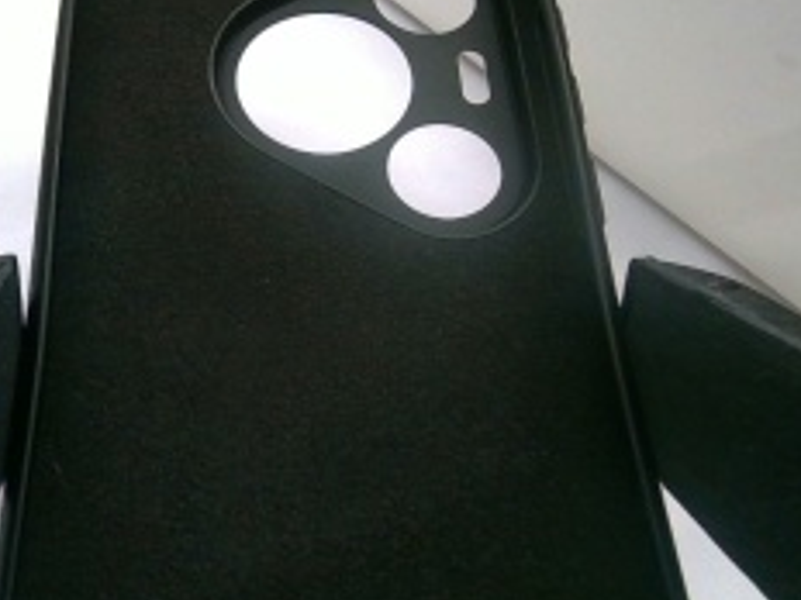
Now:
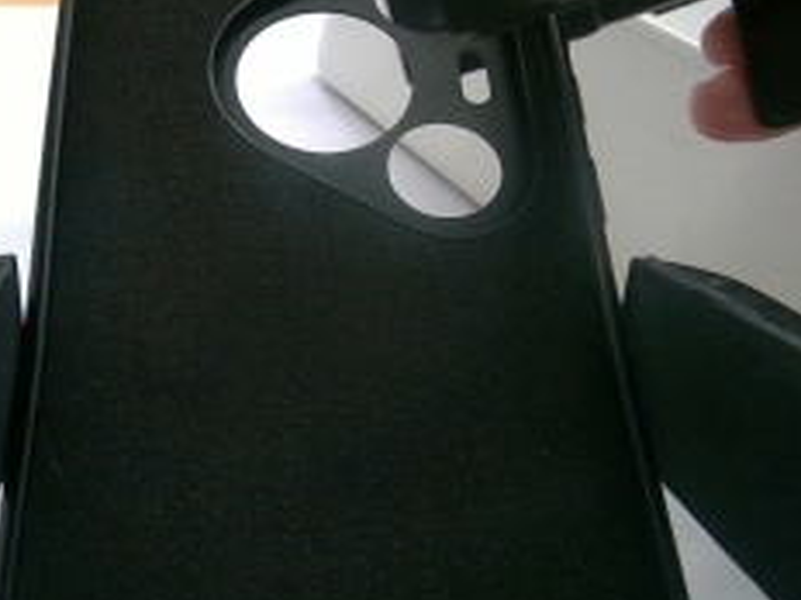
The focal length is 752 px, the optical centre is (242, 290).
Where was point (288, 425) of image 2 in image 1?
moved
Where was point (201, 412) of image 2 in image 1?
moved
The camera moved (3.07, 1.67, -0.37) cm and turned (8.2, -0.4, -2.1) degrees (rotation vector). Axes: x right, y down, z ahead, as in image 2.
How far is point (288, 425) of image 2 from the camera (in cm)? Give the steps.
Match in image 1: it moved, so can't triangulate
Estimated depth ≈ 8.7 cm
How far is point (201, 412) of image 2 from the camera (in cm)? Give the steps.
Match in image 1: it moved, so can't triangulate
Estimated depth ≈ 8.7 cm
